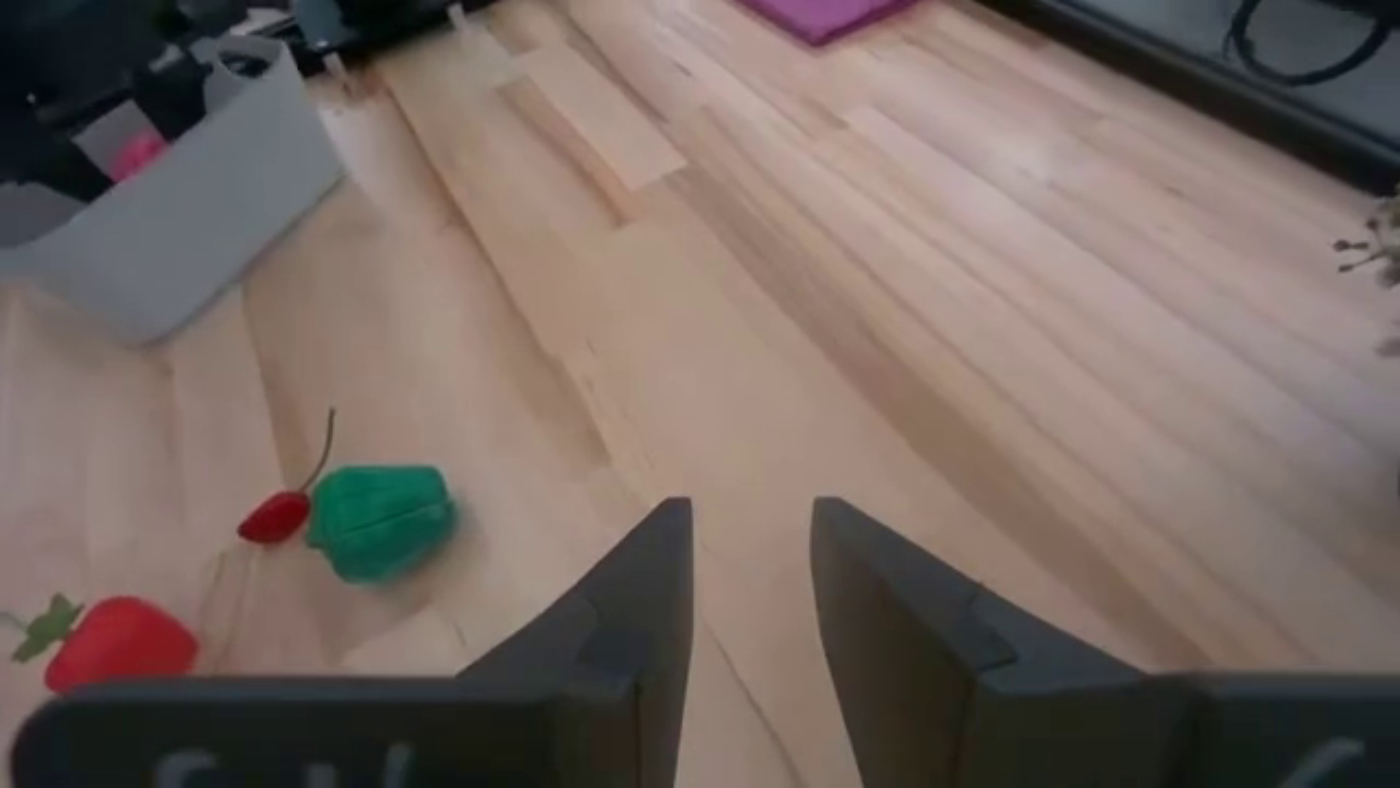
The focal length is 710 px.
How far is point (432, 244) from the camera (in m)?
0.43
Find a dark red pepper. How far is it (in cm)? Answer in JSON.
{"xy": [274, 522], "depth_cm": 31.4}
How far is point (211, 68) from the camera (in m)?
0.39
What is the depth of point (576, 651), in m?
0.06
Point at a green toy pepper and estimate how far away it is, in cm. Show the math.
Position in the image: (381, 504)
Endpoints: (380, 467), (380, 581)
Span in the image = 581 − 467 = 114 px
Real span ≈ 4.5 cm
Depth = focal length × real span ÷ span in the image = 710 × 4.5 ÷ 114 = 28.0 cm
